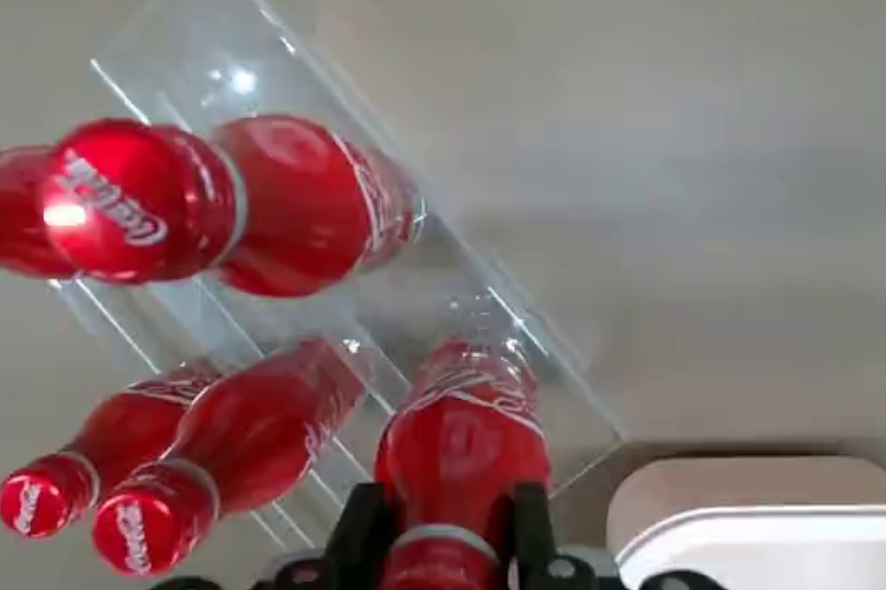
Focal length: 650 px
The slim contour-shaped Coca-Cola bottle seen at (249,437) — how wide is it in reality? Something like 0.041 meters.
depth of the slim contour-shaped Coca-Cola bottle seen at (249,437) Maybe 0.226 meters.
